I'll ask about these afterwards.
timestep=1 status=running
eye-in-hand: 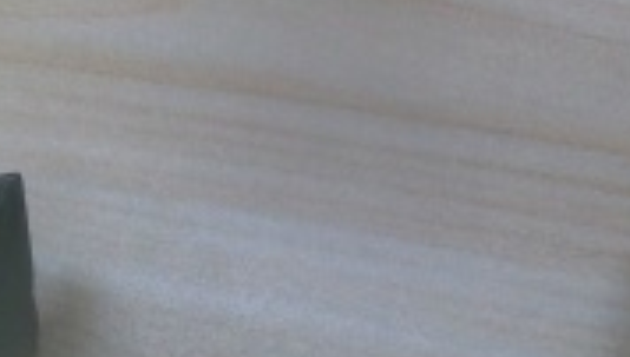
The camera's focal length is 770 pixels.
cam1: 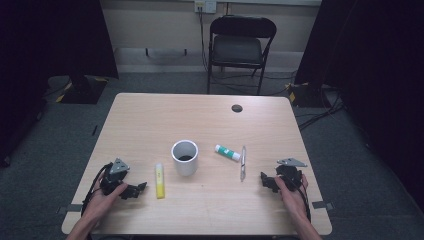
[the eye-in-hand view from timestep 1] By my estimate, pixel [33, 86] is 117 millimetres from the camera.
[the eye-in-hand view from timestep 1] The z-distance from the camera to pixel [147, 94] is 117 millimetres.
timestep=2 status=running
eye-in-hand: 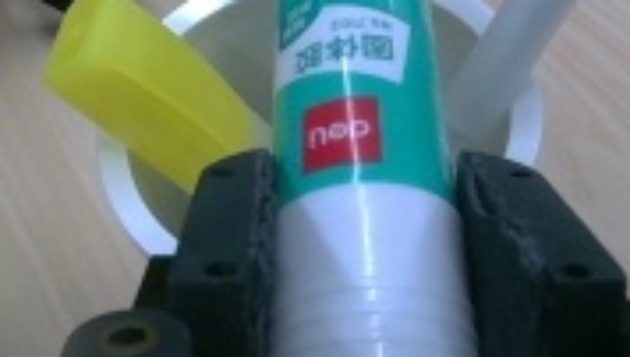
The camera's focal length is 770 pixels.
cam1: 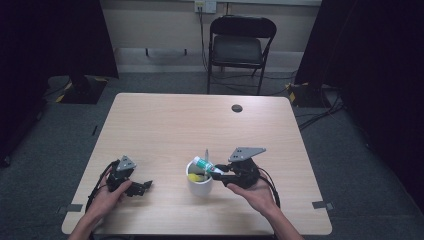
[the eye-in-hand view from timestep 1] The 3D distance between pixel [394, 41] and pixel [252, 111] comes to 26 millimetres.
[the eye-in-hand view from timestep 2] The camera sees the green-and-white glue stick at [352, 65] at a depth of 107 millimetres.
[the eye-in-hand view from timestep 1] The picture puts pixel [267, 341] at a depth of 100 millimetres.
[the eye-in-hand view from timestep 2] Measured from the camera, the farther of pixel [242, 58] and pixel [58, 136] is pixel [58, 136].
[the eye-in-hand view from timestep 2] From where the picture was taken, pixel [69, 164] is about 272 millimetres away.
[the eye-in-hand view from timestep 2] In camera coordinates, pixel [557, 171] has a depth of 248 millimetres.
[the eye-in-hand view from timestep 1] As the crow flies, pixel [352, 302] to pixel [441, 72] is 40 millimetres.
